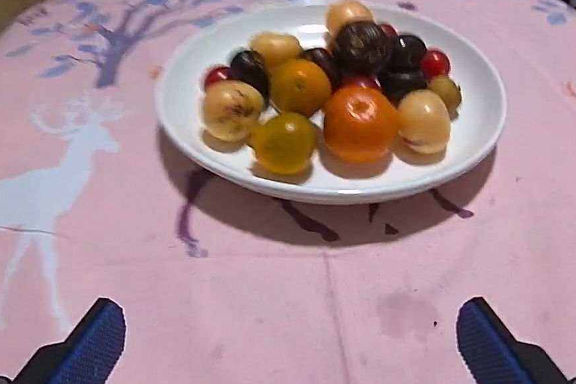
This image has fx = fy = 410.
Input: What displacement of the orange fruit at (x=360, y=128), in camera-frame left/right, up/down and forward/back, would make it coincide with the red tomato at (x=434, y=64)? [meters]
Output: Right by 0.073 m, then up by 0.063 m, then forward by 0.066 m.
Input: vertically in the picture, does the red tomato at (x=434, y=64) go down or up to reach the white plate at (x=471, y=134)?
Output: Down.
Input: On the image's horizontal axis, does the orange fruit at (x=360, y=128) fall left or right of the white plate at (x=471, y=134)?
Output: Left.
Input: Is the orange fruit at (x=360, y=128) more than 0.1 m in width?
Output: No.
